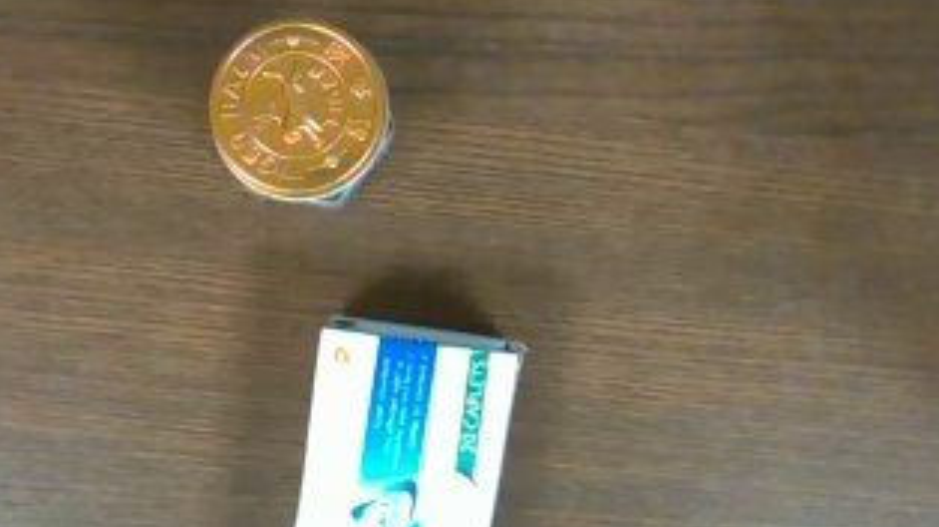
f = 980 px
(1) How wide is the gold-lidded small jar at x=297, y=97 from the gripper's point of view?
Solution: About 40 mm across.
